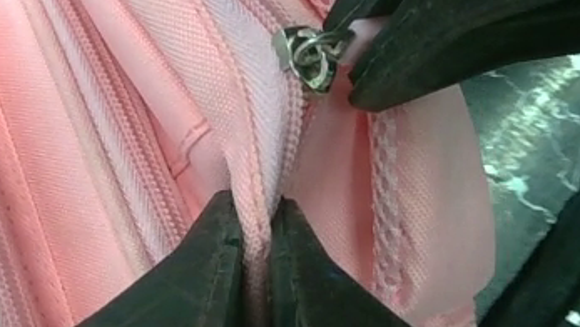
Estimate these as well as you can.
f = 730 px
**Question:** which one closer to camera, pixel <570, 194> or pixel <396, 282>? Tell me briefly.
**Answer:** Pixel <396, 282> is nearer.

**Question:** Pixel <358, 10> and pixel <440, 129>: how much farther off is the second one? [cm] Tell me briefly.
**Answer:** My estimate is 3.2 cm.

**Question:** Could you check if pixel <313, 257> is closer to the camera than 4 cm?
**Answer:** no

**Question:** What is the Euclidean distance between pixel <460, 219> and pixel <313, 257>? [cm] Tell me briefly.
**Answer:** Approximately 6.2 cm.

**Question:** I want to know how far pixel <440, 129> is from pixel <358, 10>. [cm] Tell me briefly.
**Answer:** Estimated: 4.2 cm.

